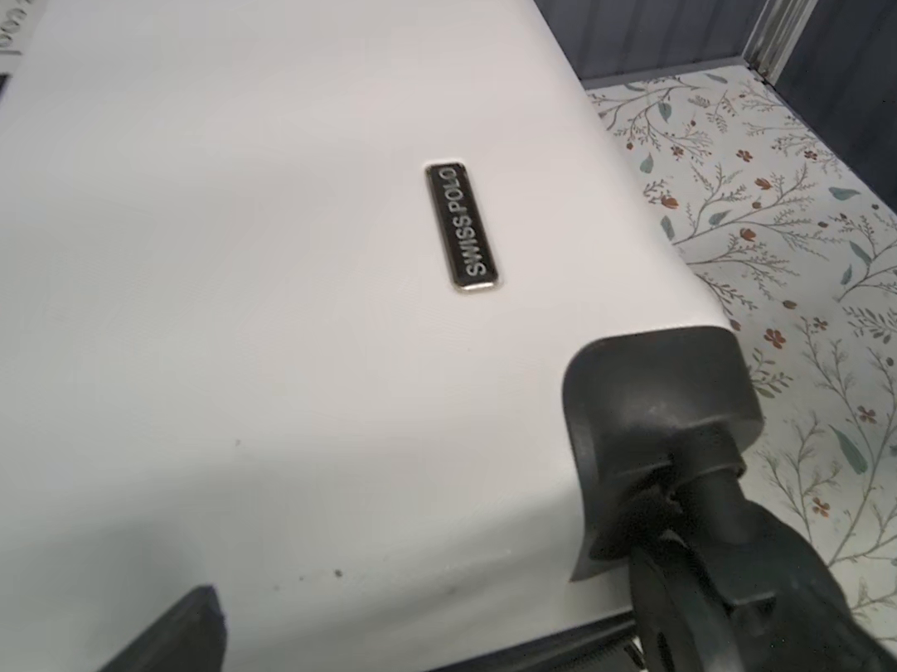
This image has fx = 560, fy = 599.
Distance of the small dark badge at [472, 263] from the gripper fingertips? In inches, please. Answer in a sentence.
Measured at the fingertips, my distance to the small dark badge at [472, 263] is 4.1 in.
